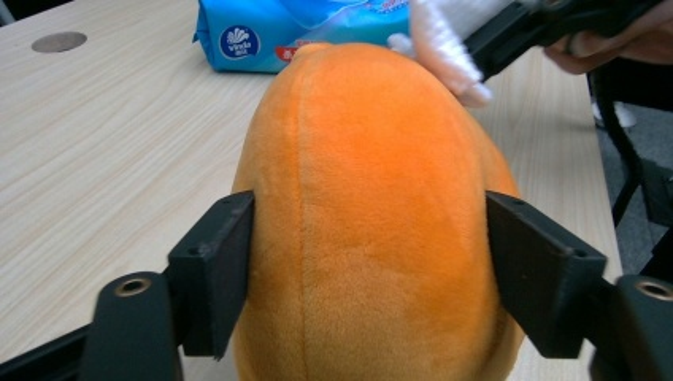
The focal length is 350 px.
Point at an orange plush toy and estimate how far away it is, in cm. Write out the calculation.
Pixel: (372, 164)
Opposite edges: (256, 212), (484, 212)
Apparent size = 484 - 256 = 228 px
True size ≈ 5.8 cm
Distance = focal length × true size / apparent size = 350 × 5.8 / 228 = 8.9 cm
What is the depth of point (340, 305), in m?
0.076
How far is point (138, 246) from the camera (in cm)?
19.4
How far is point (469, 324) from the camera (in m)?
0.080
